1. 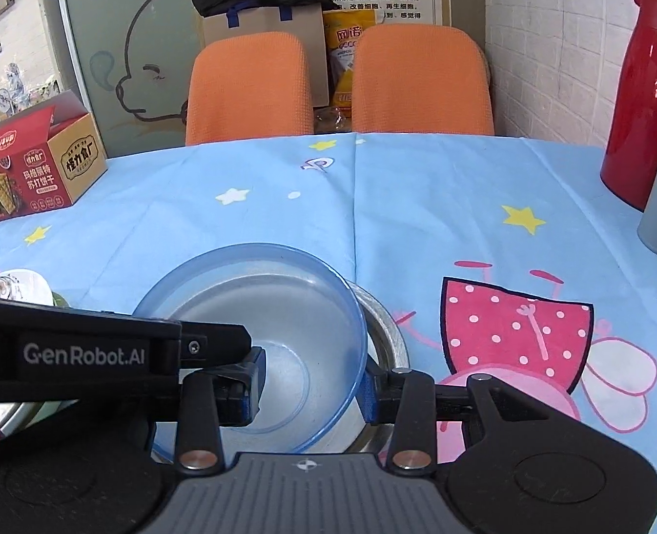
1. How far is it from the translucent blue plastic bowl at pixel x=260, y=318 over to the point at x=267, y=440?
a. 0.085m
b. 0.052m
b
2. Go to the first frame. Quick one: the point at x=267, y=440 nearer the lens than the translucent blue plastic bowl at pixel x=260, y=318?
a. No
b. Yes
b
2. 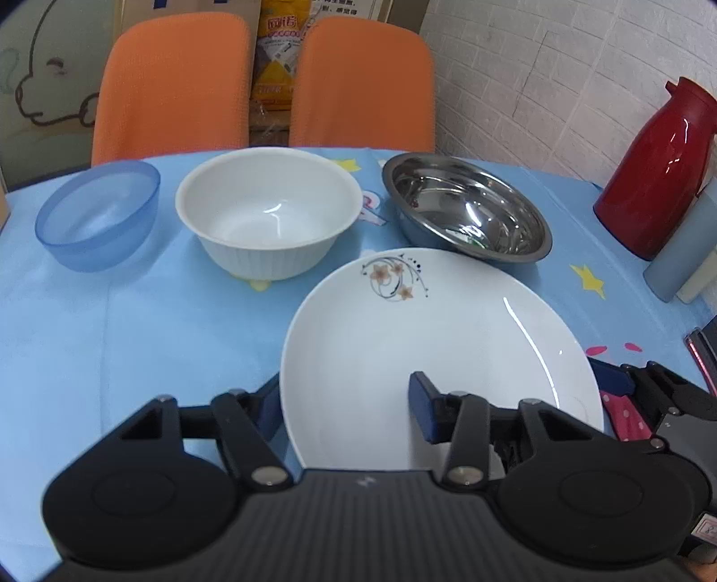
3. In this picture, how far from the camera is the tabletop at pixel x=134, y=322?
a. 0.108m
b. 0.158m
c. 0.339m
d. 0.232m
b
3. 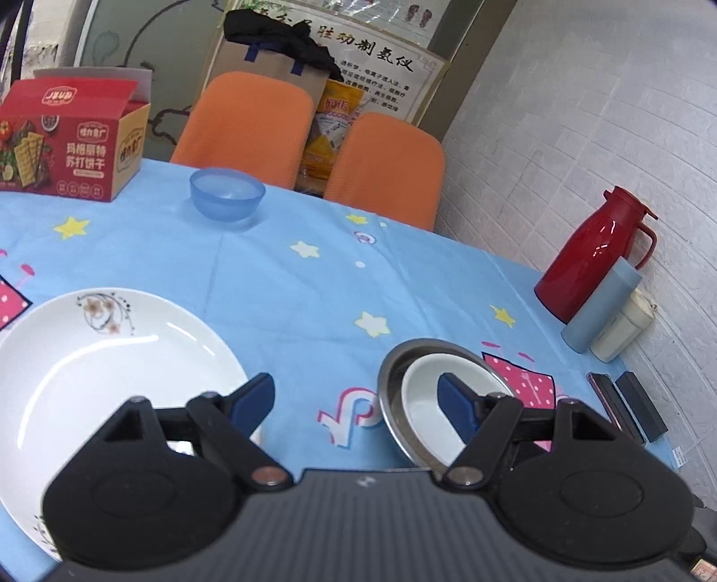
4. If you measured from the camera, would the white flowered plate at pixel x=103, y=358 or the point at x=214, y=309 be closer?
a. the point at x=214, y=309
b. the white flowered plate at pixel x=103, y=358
b
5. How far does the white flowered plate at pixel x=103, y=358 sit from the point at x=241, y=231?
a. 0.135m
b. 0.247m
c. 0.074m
b
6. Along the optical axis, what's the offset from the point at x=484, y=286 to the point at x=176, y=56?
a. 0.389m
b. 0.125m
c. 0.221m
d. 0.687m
a
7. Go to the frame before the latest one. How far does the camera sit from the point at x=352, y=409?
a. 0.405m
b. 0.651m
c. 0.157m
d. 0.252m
c
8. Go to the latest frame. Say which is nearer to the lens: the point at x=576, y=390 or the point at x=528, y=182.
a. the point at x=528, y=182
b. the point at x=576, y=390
b
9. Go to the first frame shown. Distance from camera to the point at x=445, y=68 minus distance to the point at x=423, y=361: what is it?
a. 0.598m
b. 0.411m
a
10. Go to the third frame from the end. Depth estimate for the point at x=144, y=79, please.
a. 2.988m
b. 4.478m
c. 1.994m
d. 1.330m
d
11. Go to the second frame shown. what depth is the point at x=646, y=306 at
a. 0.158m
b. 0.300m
b
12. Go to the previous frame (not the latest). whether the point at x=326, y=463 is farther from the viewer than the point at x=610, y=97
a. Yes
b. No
b
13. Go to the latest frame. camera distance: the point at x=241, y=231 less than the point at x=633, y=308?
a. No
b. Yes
b
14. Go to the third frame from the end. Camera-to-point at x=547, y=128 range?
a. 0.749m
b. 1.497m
a
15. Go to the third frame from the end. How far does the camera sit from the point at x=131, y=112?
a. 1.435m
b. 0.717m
a
